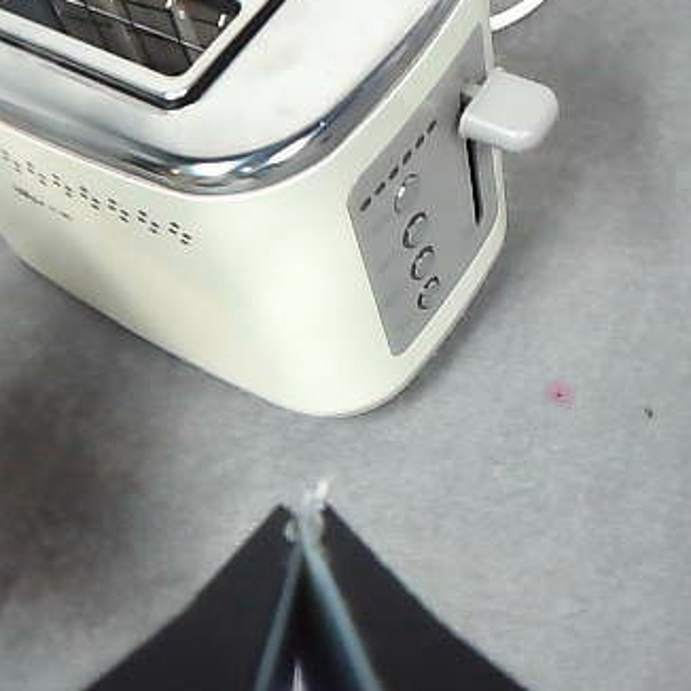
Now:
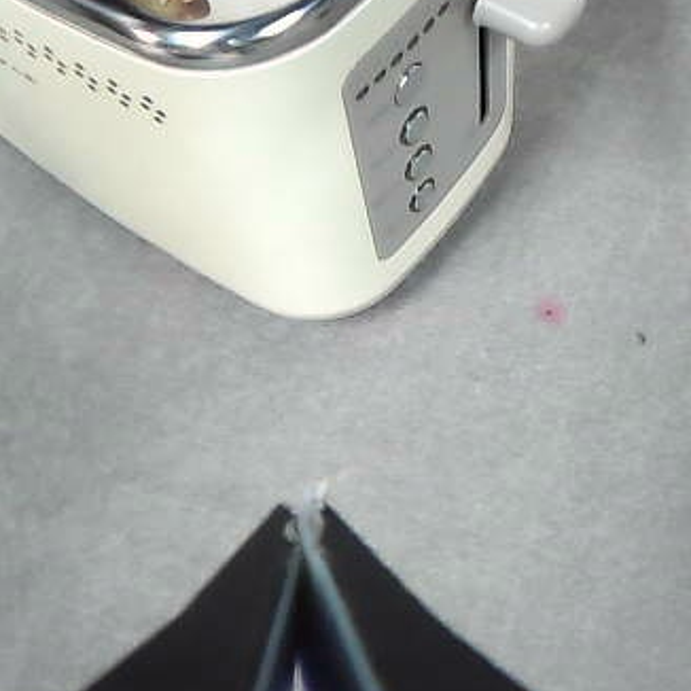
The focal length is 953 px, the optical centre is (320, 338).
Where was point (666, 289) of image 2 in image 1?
[667, 364]
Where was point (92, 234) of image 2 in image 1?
[123, 354]
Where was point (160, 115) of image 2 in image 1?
[186, 238]
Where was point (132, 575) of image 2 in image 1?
hidden
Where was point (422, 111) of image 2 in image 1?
[421, 216]
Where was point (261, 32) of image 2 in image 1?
[271, 159]
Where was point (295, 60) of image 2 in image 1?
[303, 180]
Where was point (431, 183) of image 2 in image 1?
[436, 281]
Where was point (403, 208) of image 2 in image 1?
[412, 306]
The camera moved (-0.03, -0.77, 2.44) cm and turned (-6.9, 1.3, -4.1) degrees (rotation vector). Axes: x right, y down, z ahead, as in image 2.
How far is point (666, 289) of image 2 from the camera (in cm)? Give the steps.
Same point in image 1: (667, 364)
Lens distortion: small
Without the rotation = (667, 364) rotated by (6.9, -1.3, 4.1) degrees = (645, 273)
Disparity in x = 645 - 666 = -21 px
Pixels from centre = 645 - 320 = 325 px
Depth = (focal length * move right - pixels from centre * move ahead) / disparity = (953 * (-0.03) - 325 * 2.44) / (-21) = (-28.59 - 793) / (-21) = -821.59 / (-21) = 39.1 cm
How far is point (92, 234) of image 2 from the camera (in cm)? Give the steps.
Same point in image 1: (123, 354)
Lens distortion: small
Without the rotation = (123, 354) rotated by (6.9, -1.3, 4.1) degrees = (103, 224)
Disparity in x = 103 - 92 = 11 px
Pixels from centre = 103 - 320 = -217 px
Depth = (focal length * move right - pixels from centre * move ahead) / disparity = (953 * (-0.03) - (-217) * 2.44) / 11 = (-28.59 - (-529.48)) / 11 = 500.89 / 11 = 45.5 cm
